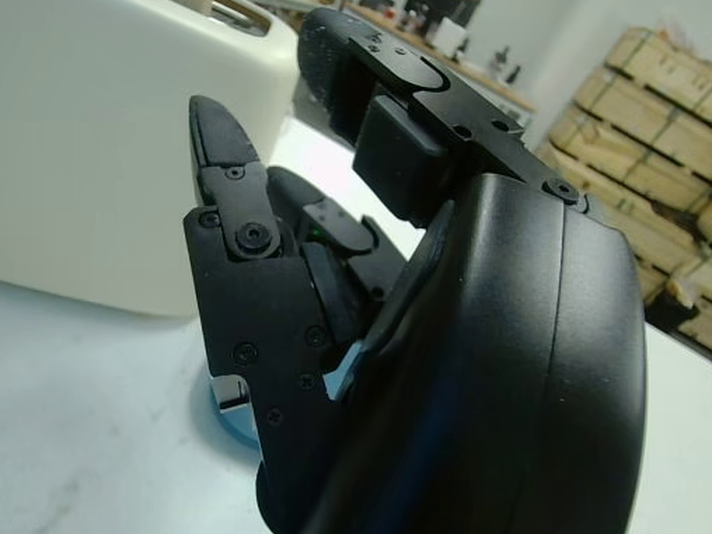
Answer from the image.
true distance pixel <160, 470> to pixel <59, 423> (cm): 4.9
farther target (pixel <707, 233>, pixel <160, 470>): pixel <707, 233>
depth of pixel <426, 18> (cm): 346.3
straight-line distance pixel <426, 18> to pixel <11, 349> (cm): 393.2
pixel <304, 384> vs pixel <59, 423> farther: pixel <59, 423>
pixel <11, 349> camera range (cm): 19.7
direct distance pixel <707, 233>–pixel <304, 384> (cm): 364.3
